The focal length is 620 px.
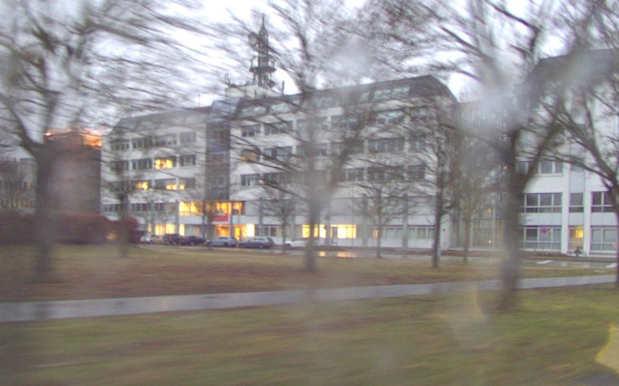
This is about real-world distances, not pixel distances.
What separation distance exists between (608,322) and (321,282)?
8264 mm

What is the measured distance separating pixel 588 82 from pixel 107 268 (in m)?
15.3

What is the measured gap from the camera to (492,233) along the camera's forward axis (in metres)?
80.0

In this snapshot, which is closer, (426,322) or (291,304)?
(426,322)

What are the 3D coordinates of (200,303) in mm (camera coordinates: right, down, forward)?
(-2154, 2103, 11952)

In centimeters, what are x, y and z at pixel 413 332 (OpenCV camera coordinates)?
(142, 187, 885)

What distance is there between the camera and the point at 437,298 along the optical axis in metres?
14.2

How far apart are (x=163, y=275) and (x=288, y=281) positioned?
14.2 feet

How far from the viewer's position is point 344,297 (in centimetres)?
1401

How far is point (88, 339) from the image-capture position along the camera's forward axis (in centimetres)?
730

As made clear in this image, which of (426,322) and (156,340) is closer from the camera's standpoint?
(156,340)

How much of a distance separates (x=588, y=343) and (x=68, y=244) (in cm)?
3214

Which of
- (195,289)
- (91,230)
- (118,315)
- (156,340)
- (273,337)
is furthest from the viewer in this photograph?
(91,230)

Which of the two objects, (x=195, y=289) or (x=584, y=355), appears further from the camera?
(x=195, y=289)

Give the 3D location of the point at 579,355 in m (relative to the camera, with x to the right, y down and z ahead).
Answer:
(3.16, 1.88, 7.82)

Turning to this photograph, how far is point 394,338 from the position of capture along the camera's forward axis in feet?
27.1

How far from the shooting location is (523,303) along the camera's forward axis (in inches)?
526

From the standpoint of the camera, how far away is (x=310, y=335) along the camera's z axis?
838cm

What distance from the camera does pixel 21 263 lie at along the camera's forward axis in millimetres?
22134

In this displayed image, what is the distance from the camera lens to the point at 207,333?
8.18 meters

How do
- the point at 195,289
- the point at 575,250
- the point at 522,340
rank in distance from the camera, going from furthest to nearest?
the point at 575,250
the point at 195,289
the point at 522,340

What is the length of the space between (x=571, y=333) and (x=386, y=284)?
30.4 feet

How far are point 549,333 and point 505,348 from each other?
1.45 m
